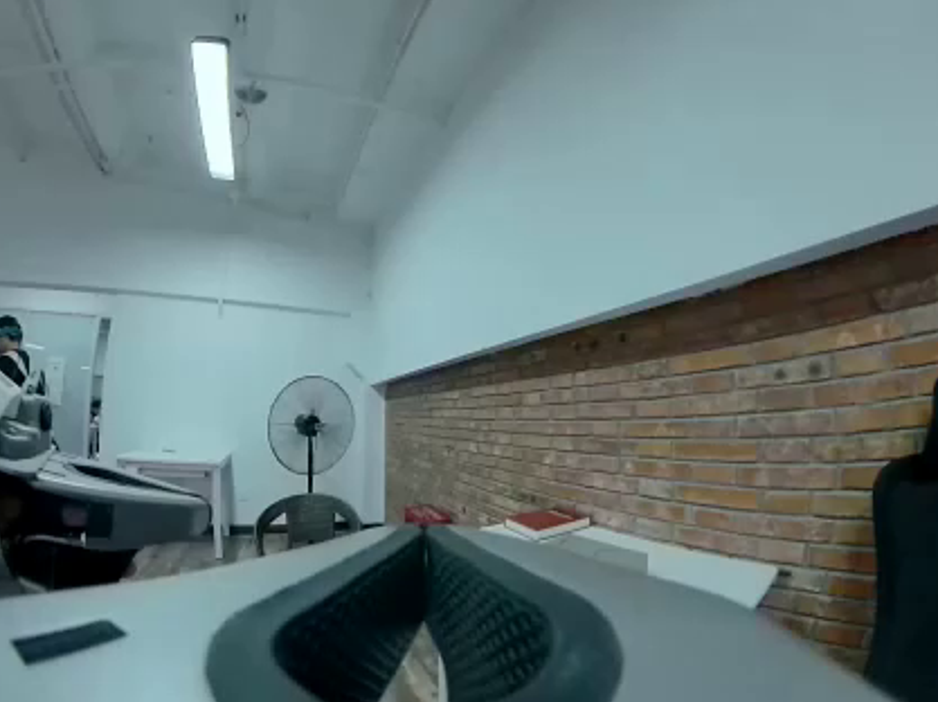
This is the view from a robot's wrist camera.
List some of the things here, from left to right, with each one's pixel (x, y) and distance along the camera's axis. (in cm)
white side table: [205, 469]; 216.8 cm
ceiling tube light: [212, 102]; 146.9 cm
black standing fan: [311, 421]; 244.9 cm
black office chair: [311, 518]; 165.2 cm
red book: [534, 525]; 95.4 cm

